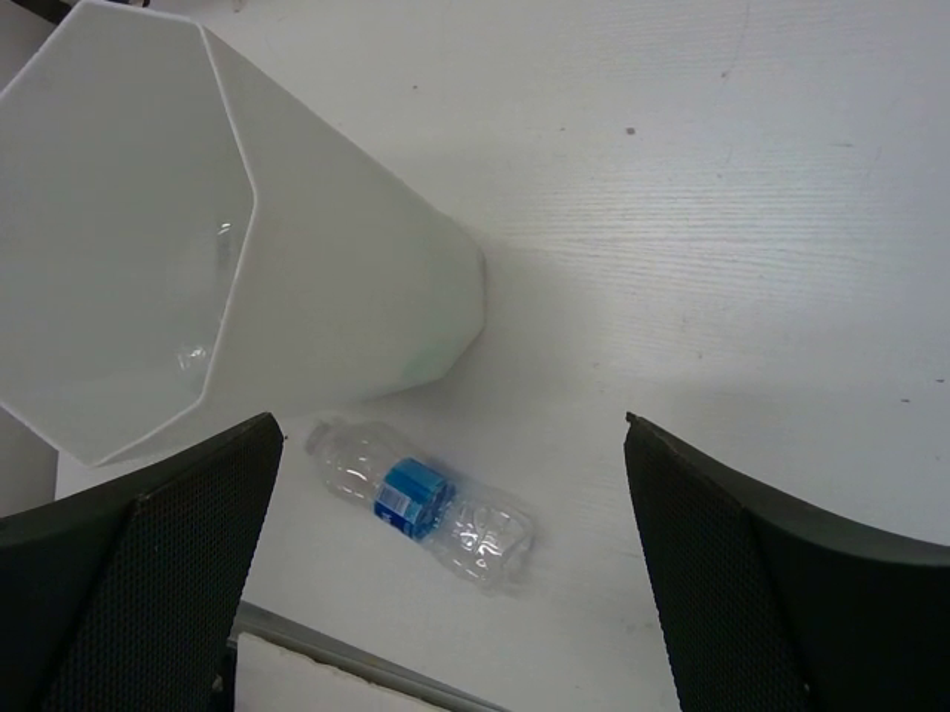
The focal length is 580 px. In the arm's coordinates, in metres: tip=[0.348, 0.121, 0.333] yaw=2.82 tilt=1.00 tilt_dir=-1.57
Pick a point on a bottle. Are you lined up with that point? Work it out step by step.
Bottle: pixel (480, 537)
Where the gripper would land if lowered straight down: (656, 404)
Error right in the image ≈ -0.145 m
Error up in the image ≈ -0.116 m
Image right, in the arm's axes = (cos(yaw), sin(yaw)) = (cos(2.82), sin(2.82)) = (-0.949, 0.316)
Image up, in the arm's axes = (-sin(yaw), cos(yaw)) = (-0.316, -0.949)
Move = error right * image right + error up * image up = -0.145 * (-0.949, 0.316) + (-0.116) * (-0.316, -0.949) = (0.174, 0.064) m
New position = tip + move = (0.348, 0.121) + (0.174, 0.064) = (0.522, 0.185) m
Distance to move = sqrt(0.174^2 + 0.064^2) = 0.185 m
Lined up (within 0.02 m)? 0.185 >= 0.02, so no
